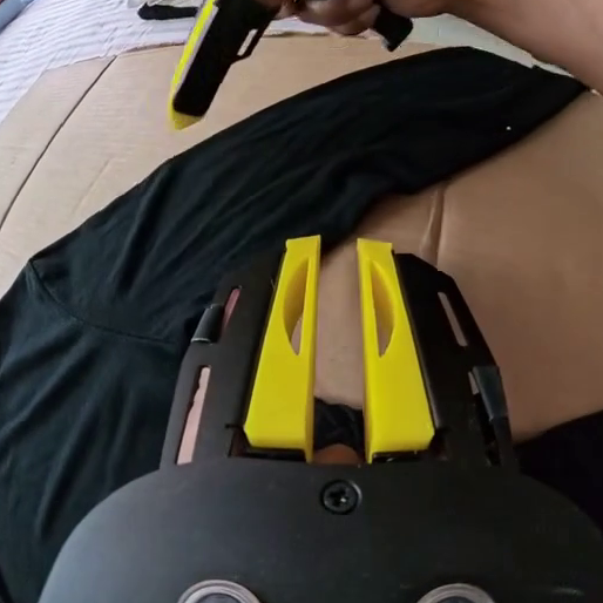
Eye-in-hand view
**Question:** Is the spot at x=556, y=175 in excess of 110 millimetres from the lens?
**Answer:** Yep.

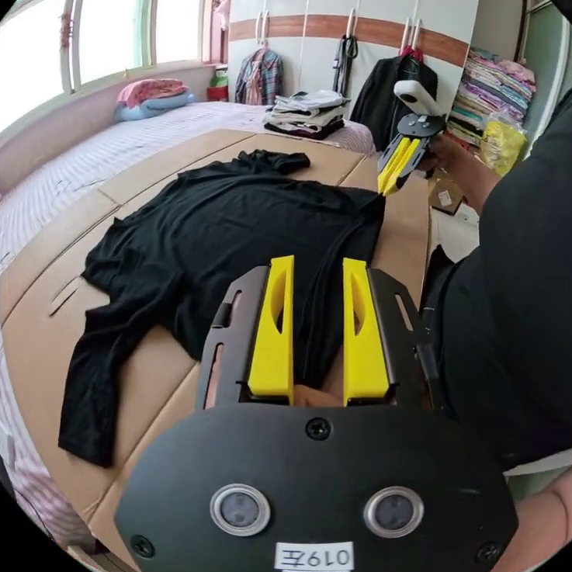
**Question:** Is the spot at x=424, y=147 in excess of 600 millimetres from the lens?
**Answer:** Nope.

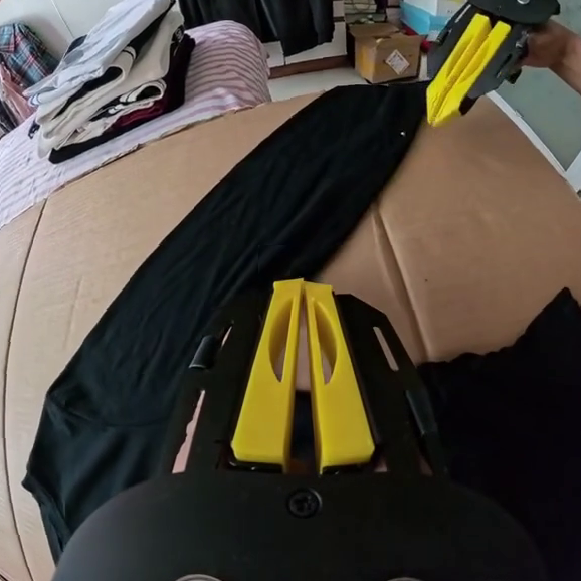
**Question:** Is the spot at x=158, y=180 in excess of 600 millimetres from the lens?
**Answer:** Nope.

